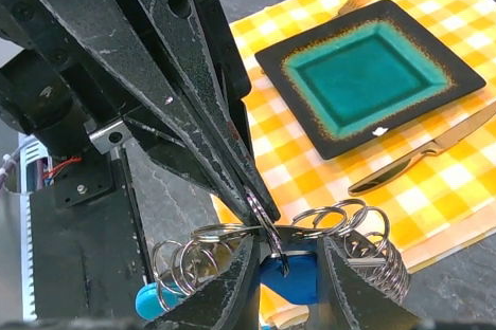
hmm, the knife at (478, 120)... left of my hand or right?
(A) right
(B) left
A
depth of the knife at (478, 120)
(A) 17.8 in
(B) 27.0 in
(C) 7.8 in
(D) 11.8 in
A
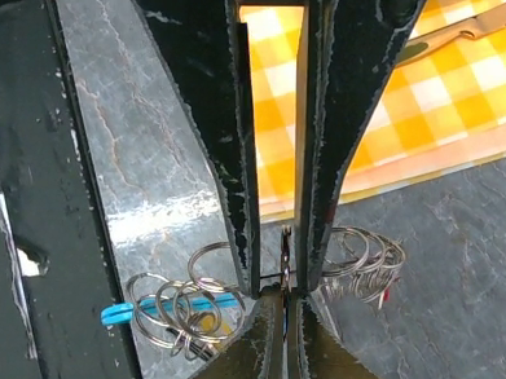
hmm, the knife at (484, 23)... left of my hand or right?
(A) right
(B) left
A
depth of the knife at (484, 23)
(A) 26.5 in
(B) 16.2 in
B
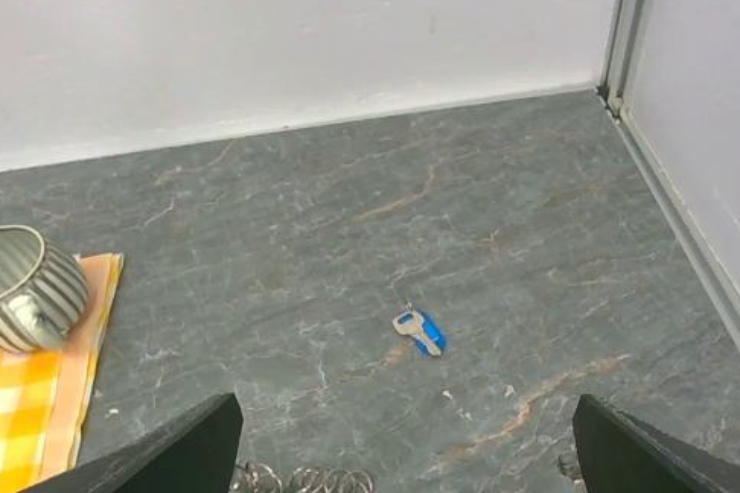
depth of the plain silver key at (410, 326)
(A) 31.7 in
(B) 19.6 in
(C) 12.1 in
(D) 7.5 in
B
